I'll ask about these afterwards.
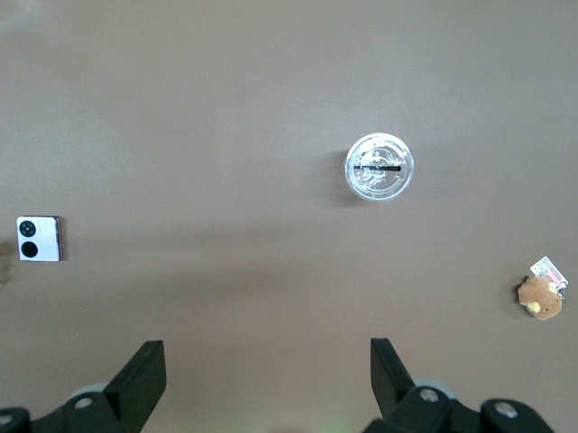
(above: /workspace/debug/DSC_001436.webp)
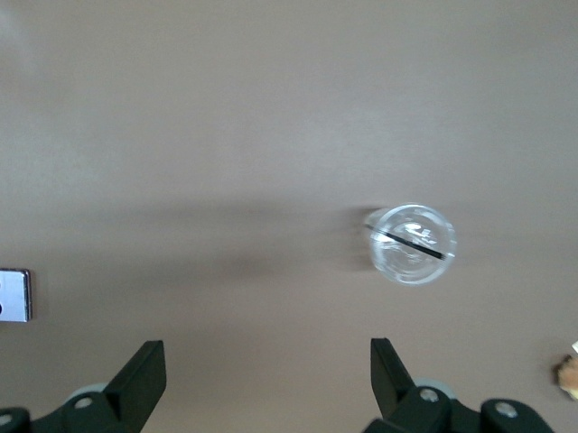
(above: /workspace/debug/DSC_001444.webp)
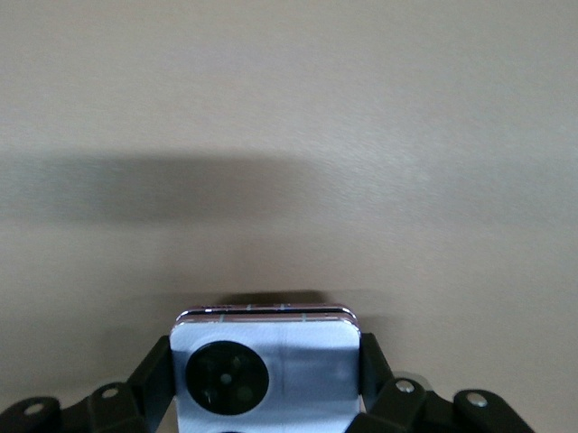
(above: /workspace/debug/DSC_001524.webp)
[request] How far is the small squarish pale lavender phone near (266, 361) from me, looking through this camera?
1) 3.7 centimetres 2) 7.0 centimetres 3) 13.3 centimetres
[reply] 3) 13.3 centimetres
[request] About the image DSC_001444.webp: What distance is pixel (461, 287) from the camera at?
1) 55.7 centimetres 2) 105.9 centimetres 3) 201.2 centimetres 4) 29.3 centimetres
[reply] 1) 55.7 centimetres
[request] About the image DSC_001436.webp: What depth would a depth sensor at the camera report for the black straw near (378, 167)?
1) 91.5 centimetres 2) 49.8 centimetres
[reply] 2) 49.8 centimetres
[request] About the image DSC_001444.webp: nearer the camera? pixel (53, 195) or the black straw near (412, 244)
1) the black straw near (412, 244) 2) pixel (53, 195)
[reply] 1) the black straw near (412, 244)
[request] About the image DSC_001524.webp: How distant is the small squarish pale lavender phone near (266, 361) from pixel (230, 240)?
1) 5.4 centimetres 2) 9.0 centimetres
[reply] 1) 5.4 centimetres
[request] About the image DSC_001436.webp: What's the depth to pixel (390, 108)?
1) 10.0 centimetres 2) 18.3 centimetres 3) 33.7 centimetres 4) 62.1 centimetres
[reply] 4) 62.1 centimetres
